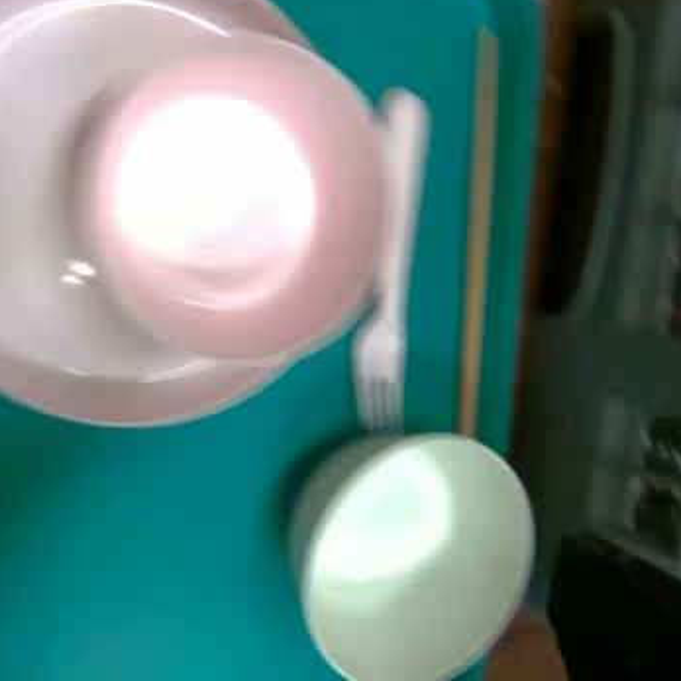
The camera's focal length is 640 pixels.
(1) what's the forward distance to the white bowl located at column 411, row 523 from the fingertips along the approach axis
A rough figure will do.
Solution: 182 millimeters
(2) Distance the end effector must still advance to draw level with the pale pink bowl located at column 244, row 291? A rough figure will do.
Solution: 192 millimeters
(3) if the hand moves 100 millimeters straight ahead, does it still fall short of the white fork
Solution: yes
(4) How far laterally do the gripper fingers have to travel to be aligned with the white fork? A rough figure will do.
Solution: right by 63 millimeters
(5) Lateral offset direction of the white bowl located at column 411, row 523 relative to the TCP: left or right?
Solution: right
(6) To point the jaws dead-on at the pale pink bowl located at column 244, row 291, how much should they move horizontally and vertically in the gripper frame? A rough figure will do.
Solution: left by 2 millimeters; down by 38 millimeters
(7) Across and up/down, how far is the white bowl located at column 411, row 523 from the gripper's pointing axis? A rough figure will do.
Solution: right by 84 millimeters; down by 163 millimeters
